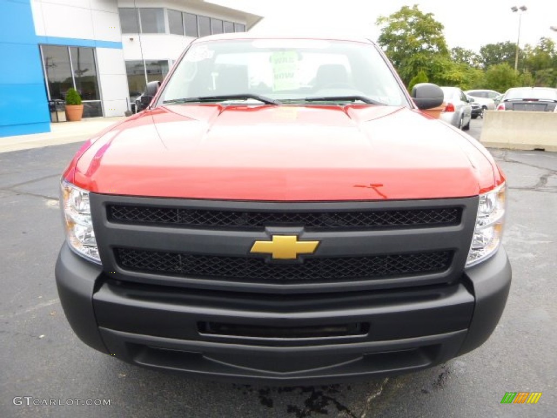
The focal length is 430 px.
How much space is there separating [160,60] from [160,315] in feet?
77.1

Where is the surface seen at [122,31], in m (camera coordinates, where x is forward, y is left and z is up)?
(21.86, 8.03, 9.09)

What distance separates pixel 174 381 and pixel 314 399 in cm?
76

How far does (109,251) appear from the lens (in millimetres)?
1700

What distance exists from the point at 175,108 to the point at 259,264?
1.36 m

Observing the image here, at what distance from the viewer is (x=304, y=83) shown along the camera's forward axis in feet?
9.62

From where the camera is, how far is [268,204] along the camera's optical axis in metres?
1.55

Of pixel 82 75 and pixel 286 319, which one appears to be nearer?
pixel 286 319

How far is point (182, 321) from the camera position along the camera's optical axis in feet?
5.35

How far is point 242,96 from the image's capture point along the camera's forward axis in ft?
8.86

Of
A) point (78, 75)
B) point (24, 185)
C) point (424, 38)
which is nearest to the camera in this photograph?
point (24, 185)

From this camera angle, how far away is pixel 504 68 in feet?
125

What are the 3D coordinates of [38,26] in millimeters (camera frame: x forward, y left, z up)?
(17078, 9609, 7319)

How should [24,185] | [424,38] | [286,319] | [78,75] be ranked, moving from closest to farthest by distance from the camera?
[286,319], [24,185], [78,75], [424,38]

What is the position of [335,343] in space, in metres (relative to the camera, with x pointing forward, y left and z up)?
(1.65, -0.22, -0.52)

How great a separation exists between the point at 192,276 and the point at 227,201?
36cm

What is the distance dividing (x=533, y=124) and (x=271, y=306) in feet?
35.9

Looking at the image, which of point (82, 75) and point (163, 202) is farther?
point (82, 75)

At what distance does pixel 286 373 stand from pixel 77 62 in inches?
825

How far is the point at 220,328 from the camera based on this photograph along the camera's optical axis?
66.8 inches

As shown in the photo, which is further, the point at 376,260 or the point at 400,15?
the point at 400,15

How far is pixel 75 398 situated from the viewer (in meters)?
2.20

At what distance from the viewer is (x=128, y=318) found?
167 centimetres
